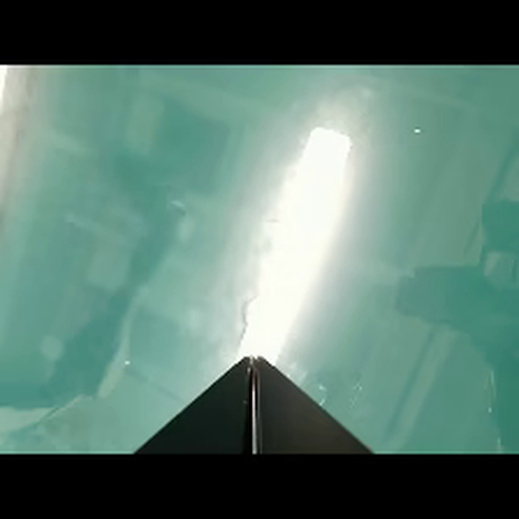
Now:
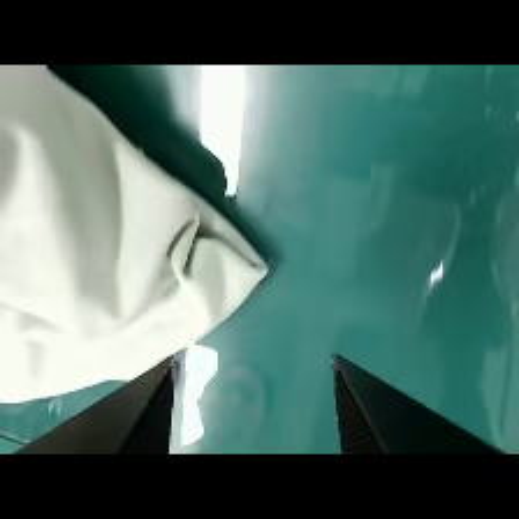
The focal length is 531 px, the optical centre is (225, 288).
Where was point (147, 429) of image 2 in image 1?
on the gripper
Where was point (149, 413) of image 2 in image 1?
on the gripper
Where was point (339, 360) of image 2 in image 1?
on the gripper
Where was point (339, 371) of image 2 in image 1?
on the gripper
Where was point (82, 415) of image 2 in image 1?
on the gripper
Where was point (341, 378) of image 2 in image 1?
on the gripper
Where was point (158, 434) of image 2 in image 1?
on the gripper
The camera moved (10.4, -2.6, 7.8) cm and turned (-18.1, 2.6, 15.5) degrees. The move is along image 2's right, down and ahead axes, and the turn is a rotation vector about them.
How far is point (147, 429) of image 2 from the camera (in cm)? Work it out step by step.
Same point in image 1: it moves with the camera, so can't triangulate
Estimated depth: about 13.5 cm
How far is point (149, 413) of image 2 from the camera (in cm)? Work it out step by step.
Same point in image 1: it moves with the camera, so can't triangulate
Estimated depth: about 13.7 cm
